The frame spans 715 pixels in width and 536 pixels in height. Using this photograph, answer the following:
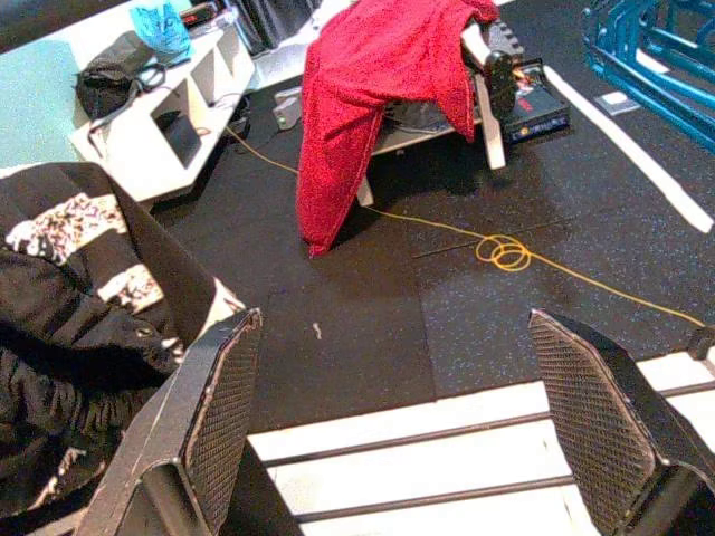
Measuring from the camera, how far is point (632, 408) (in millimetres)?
74

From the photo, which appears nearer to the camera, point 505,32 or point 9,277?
point 9,277

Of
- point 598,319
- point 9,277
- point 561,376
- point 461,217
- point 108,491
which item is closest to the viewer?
point 108,491

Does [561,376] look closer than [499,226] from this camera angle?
Yes

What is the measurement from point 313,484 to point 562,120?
4.137ft

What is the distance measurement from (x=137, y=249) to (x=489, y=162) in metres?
1.117

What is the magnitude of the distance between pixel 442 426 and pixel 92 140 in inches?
58.06

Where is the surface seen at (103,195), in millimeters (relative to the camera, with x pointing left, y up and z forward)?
(258, 65, 447)

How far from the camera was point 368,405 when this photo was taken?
0.971 meters

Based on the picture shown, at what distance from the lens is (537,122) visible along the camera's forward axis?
4.672 ft

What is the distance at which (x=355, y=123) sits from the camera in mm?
1134

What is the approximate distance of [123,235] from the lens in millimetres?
448

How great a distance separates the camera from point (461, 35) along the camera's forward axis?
106.7 centimetres

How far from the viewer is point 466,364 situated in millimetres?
964

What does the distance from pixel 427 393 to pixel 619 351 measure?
0.904m

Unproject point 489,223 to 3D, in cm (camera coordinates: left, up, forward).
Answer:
(-34.5, 10.3, 124.0)

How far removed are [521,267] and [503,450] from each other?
44.2cm

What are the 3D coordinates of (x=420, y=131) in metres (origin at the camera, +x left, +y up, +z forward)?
(-0.167, 0.379, 1.321)

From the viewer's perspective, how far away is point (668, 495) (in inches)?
2.64

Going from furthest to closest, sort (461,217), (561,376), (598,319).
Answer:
(461,217) > (598,319) > (561,376)

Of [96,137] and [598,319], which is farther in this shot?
[96,137]

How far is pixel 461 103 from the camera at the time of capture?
1.081m
